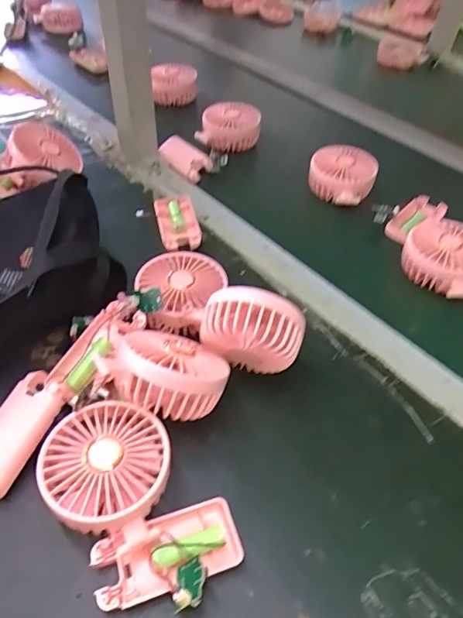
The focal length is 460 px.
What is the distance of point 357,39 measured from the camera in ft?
3.134

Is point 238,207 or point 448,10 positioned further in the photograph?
point 448,10

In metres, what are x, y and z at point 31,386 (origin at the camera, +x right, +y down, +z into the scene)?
(-0.158, 0.062, 0.361)

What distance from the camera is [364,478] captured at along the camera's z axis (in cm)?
35.9

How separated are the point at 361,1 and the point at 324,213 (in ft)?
2.188

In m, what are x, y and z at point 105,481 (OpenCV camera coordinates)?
(-0.085, 0.117, 0.309)

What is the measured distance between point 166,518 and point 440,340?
35.5cm

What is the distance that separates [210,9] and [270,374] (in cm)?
97.8

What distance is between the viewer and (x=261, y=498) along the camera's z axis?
0.344 meters

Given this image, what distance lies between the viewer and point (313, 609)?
29.9 centimetres

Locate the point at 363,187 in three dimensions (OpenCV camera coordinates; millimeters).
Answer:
(165, -152, 569)

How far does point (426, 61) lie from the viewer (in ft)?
2.833

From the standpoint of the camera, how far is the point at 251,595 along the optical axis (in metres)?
0.303

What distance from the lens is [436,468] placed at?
0.364 meters

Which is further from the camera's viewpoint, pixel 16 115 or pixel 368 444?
pixel 16 115

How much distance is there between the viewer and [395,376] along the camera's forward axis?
1.380ft

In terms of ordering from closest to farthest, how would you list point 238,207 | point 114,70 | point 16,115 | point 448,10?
point 114,70, point 238,207, point 16,115, point 448,10

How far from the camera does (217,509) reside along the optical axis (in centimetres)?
32.6

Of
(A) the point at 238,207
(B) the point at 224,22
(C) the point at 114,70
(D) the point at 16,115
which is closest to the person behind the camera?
(C) the point at 114,70

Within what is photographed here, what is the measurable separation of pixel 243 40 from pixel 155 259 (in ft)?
2.944

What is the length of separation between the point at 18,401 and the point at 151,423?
0.110 m

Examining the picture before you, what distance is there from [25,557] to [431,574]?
0.279 metres

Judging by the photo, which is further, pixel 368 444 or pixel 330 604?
pixel 368 444
